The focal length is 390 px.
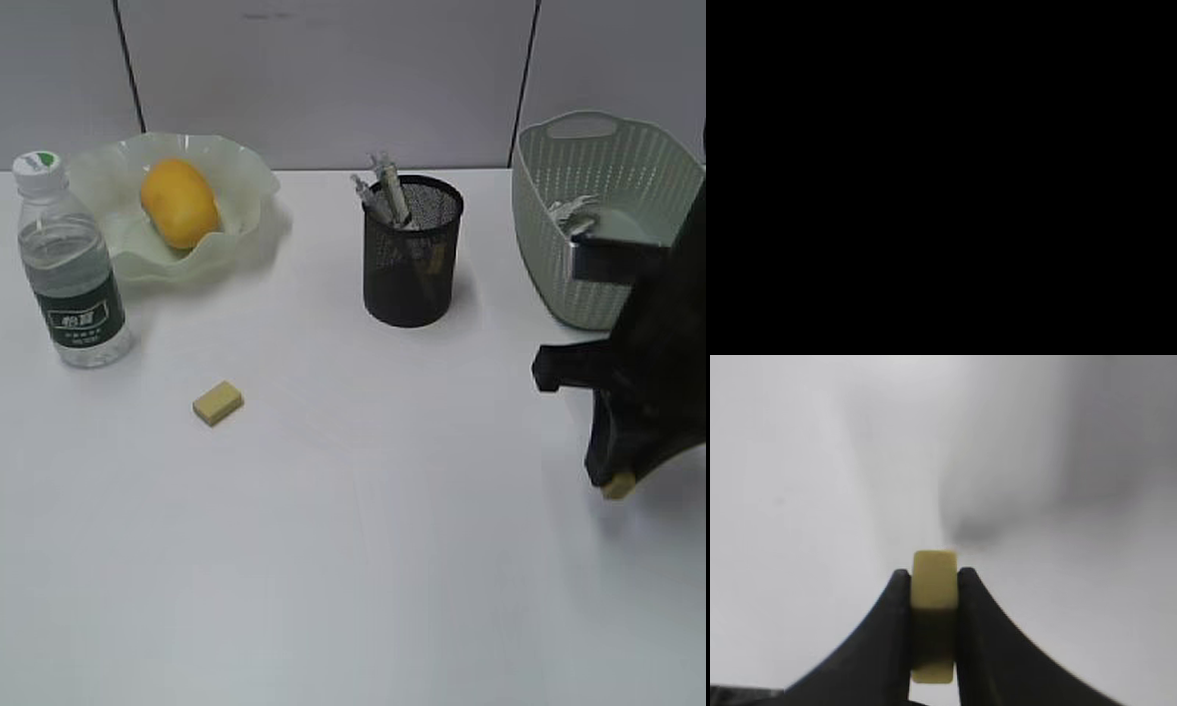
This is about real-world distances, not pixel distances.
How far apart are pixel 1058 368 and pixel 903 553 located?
86mm

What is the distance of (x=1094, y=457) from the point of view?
0.404 ft

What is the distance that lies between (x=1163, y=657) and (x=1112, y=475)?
9.2 cm

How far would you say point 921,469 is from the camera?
0.133m

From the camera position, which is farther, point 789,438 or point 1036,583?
point 1036,583

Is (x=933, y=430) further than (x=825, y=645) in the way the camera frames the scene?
No

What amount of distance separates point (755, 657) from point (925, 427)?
0.533ft

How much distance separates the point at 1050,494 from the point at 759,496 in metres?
0.107

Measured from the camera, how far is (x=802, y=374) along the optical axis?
4.66 inches

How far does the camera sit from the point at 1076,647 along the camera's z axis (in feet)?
0.570

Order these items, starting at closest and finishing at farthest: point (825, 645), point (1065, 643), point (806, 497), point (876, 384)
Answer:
point (876, 384) < point (806, 497) < point (1065, 643) < point (825, 645)

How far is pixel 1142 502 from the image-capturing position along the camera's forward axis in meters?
0.130

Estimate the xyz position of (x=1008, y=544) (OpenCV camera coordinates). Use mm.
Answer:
(24, 5, 147)

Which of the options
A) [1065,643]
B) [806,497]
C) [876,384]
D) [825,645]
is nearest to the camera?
[876,384]

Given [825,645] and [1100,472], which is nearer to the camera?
[1100,472]

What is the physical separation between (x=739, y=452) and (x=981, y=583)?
0.318 ft

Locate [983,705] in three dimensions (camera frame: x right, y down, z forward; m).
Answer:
(0.007, 0.028, 0.065)

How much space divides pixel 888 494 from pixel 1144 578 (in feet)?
0.325

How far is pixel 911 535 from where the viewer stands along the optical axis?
0.494ft

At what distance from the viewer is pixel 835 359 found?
4.51 inches

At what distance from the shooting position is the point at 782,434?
5.19 inches

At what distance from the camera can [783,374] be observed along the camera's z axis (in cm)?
11.9

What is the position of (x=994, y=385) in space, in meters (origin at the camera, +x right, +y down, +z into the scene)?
(0.015, -0.042, 0.114)
